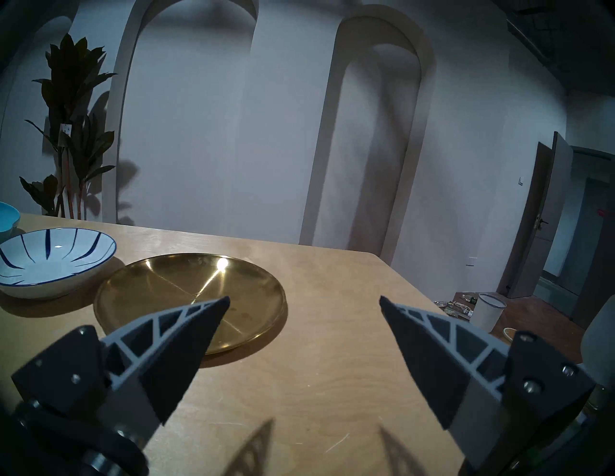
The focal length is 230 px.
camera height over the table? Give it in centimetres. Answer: roughly 18 cm
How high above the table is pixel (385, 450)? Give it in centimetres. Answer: roughly 0 cm
